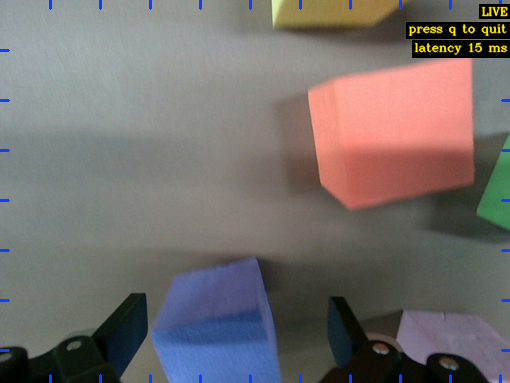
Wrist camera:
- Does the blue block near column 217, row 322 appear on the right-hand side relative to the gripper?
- No
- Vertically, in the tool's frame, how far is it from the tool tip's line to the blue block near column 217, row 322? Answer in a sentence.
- Viewed through the wrist-mounted camera, the blue block near column 217, row 322 is displaced vertically from the gripper's boresight by 0.4 cm down.
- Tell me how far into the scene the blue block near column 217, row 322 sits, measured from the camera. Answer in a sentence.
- In camera coordinates, the blue block near column 217, row 322 has a depth of 16.1 cm.
